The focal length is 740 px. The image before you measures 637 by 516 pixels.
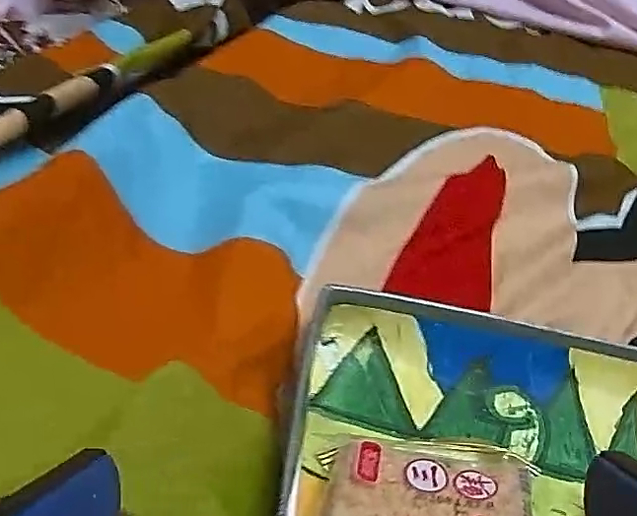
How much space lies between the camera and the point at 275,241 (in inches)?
13.27

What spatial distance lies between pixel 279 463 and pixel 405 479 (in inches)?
1.76

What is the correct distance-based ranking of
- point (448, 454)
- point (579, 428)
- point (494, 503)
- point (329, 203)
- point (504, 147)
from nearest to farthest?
point (494, 503), point (448, 454), point (579, 428), point (329, 203), point (504, 147)

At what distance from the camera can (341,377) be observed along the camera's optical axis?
30.6 cm

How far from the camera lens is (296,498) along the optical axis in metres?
0.247

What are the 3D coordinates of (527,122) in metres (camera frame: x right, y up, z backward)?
(0.127, 0.084, -0.431)

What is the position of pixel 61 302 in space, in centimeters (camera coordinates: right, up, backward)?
(-9.8, -1.7, -26.8)

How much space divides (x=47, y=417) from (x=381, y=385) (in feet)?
0.473

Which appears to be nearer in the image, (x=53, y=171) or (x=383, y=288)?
(x=53, y=171)

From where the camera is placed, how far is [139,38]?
0.487 m

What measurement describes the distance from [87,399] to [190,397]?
3.8 centimetres

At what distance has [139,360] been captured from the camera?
26.3 centimetres

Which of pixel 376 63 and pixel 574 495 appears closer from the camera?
pixel 574 495

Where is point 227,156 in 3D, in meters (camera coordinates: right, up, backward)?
(-0.049, 0.054, -0.385)

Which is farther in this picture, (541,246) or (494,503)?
(541,246)

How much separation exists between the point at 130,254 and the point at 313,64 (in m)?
0.206

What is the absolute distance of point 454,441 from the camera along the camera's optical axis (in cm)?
29.6

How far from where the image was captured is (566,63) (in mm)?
483

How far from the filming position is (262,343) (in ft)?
0.964

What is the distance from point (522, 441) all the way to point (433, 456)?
63 millimetres

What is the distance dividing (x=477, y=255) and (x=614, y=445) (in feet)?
0.374

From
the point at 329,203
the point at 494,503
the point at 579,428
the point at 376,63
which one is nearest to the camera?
the point at 494,503

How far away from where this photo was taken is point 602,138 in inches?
16.94
